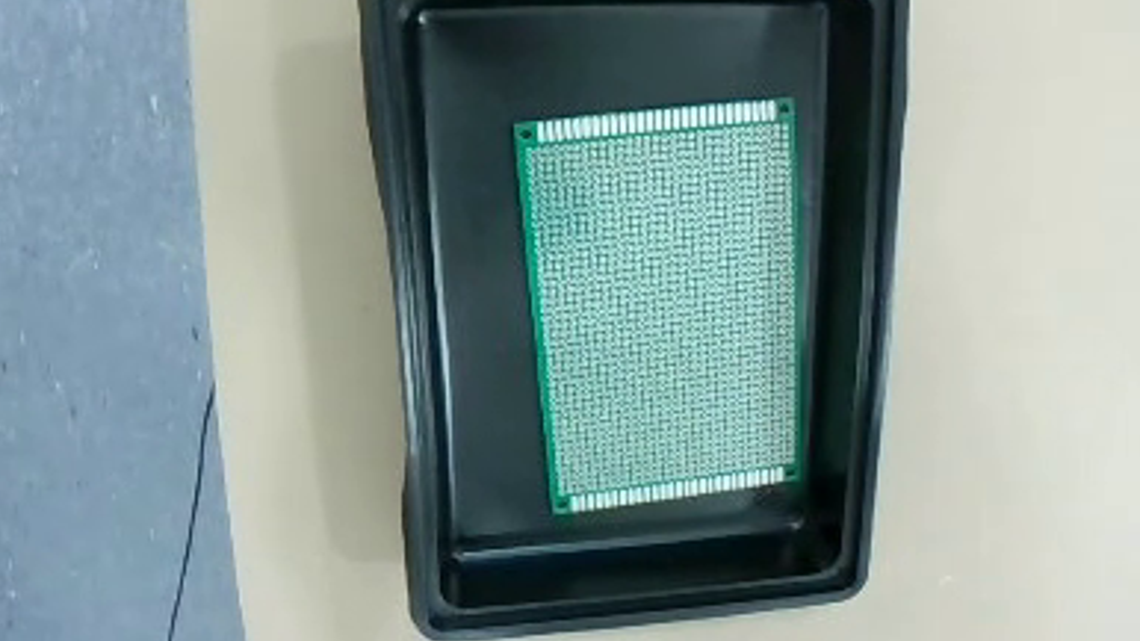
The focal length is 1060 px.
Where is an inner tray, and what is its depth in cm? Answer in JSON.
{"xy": [485, 39], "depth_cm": 27.2}
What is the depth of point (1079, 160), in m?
0.302
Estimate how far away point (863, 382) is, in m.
0.286
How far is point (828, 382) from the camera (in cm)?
30.4
